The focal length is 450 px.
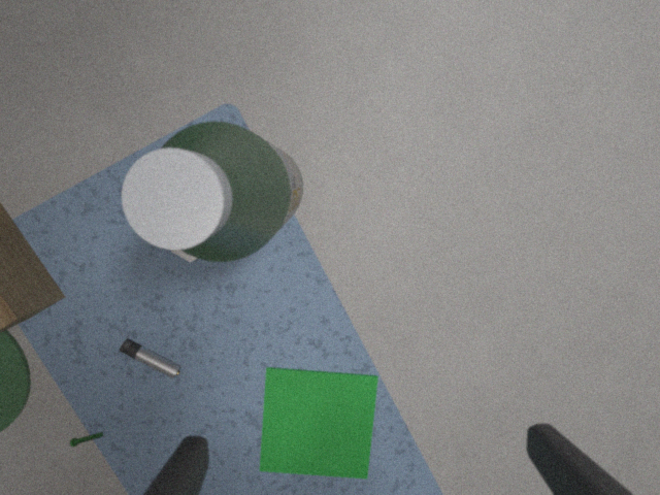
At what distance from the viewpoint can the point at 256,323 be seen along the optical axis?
1.095ft

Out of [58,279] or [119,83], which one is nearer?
[119,83]

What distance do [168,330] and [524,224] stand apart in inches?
10.59

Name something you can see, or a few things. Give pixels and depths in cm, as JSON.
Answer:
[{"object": "battery", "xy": [150, 358], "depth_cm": 32.7}, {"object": "bolt", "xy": [85, 438], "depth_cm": 34.2}, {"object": "bottle", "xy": [201, 194], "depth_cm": 13.5}, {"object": "tile", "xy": [318, 423], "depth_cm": 34.3}]

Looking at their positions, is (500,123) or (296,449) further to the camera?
(296,449)

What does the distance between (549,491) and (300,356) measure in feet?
0.734

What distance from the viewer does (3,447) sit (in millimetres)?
347

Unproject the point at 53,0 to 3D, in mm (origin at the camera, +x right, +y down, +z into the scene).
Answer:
(-183, -163, 300)

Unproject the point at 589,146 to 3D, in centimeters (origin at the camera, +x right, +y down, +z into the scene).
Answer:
(18.1, -7.0, 31.7)

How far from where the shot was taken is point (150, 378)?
34.0cm

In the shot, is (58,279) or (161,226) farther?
(58,279)

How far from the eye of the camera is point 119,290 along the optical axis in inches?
12.96

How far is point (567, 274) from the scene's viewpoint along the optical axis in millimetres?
330

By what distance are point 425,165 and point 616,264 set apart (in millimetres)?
157

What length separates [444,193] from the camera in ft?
1.052

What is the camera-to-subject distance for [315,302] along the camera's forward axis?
0.332 m

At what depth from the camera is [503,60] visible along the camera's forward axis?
1.009 ft

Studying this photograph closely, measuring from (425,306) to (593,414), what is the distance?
0.512 feet
